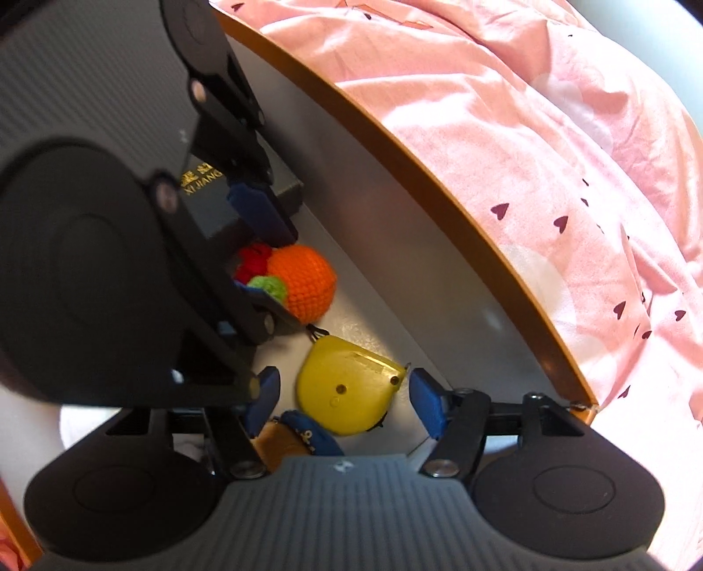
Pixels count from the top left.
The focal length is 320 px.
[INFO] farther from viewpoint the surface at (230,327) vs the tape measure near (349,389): the tape measure near (349,389)
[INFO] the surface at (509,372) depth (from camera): 12.4 centimeters
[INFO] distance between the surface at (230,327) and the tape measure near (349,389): 9.6 centimeters
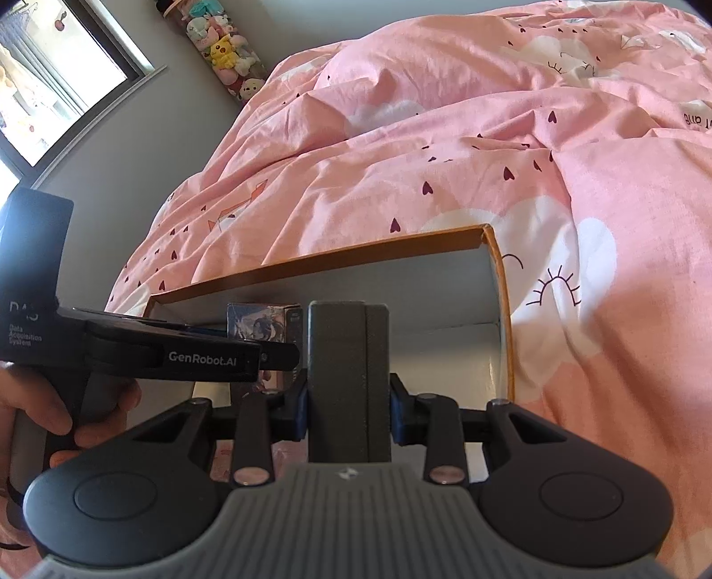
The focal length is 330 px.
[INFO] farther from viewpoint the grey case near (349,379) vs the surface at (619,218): the surface at (619,218)
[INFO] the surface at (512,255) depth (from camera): 25.3 centimeters
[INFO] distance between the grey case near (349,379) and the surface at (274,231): 29.5 centimeters
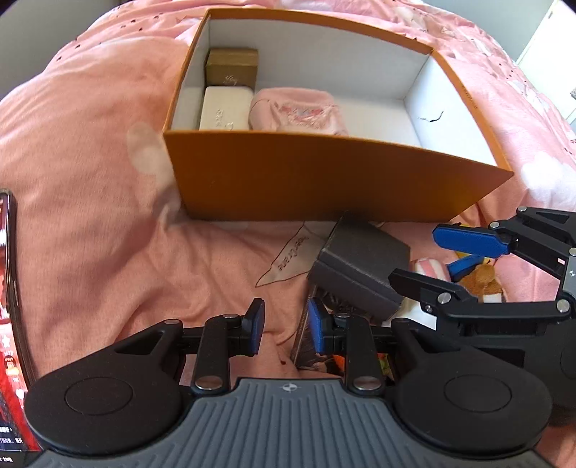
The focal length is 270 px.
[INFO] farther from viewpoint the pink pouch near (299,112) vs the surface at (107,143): the pink pouch near (299,112)
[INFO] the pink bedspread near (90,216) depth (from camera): 12.6 centimeters
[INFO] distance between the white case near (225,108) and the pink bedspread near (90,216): 18.3 centimeters
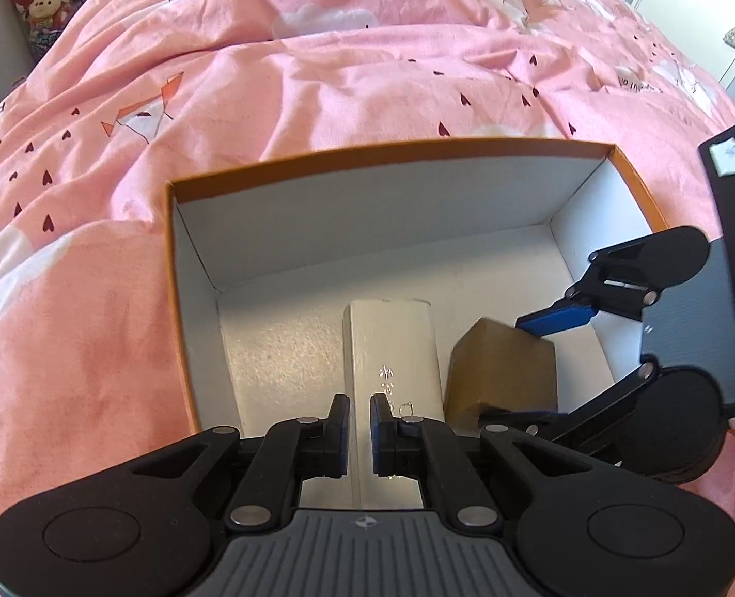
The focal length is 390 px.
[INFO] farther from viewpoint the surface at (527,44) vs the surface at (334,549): the surface at (527,44)
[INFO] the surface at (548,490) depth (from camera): 6.1 centimeters
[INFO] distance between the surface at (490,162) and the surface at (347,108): 14.0 centimeters
